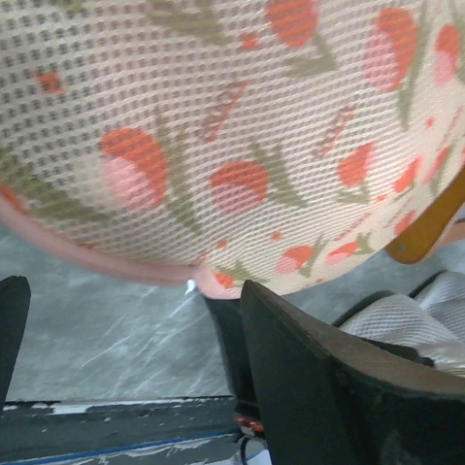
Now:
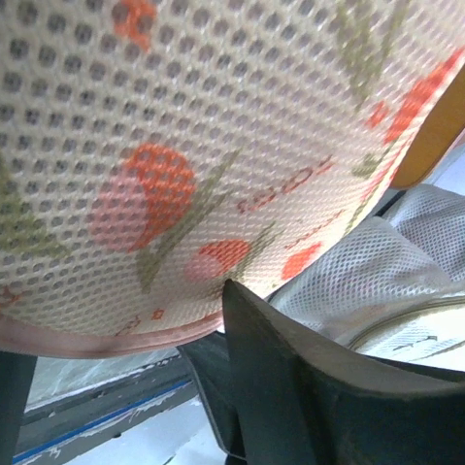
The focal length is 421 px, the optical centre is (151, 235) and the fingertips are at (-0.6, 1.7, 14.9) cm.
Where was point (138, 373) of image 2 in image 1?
[178, 403]
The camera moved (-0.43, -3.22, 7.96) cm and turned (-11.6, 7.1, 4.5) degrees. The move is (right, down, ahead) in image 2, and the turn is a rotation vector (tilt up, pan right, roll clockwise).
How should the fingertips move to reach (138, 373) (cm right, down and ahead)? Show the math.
Same point in image 1: (178, 403)
Lens distortion: small
With the camera's turn undone = (178, 403) rotated by (11.6, -7.1, -4.5) degrees = (135, 310)
Shift in y = 310 − 373 = -63 px
Pixels from centre = 310 − 235 = 75 px
Depth = (focal length × move down − pixels from centre × move ahead) / shift = (421 × (-3.22) − 75 × 7.96) / (-63) = (-1355.62 − 597) / (-63) = -1952.62 / (-63) = 31.0 cm
Right of the camera = (x − centre x) × depth / focal length = (138 − 151) × 31.0 / 421 = -1.0 cm
Down from the camera = (y − centre y) × depth / focal length = (373 − 235) × 31.0 / 421 = 10.2 cm
Offset = (right, down, depth) − fingertips = (-1.0, 10.2, 31.0) − (-0.6, 1.7, 14.9) = (-0.4, 8.5, 16.1) cm
Between the fingers? no
